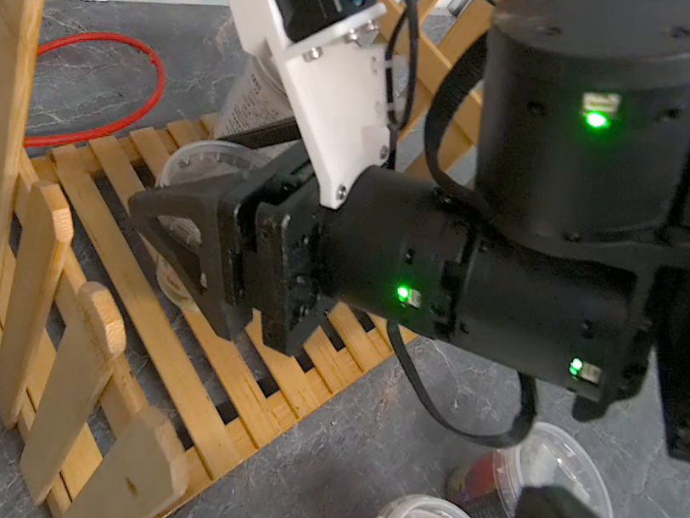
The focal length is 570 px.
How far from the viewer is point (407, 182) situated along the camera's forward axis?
0.233 metres

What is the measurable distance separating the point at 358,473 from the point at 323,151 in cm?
21.6

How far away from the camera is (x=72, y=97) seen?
0.382 meters

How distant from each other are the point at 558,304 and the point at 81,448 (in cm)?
21.2

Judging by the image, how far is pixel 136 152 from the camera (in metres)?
0.372

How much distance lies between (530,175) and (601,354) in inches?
2.40

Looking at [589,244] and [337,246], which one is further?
[337,246]

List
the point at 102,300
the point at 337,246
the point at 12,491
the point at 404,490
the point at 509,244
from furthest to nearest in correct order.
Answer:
1. the point at 404,490
2. the point at 12,491
3. the point at 337,246
4. the point at 509,244
5. the point at 102,300

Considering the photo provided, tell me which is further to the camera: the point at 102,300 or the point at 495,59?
the point at 495,59

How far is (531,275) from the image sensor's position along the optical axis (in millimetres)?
204

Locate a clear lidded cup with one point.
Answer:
(197,165)

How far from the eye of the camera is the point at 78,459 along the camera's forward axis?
257 mm

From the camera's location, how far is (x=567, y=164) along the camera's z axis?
0.166 meters

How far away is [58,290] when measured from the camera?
0.173 m

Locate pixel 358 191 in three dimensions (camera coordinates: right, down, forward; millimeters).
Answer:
(3, -26, 231)

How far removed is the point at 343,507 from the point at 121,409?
0.217 m

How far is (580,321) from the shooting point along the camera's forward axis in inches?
7.80

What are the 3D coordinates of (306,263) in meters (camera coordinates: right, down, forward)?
(-0.017, 0.001, 0.231)
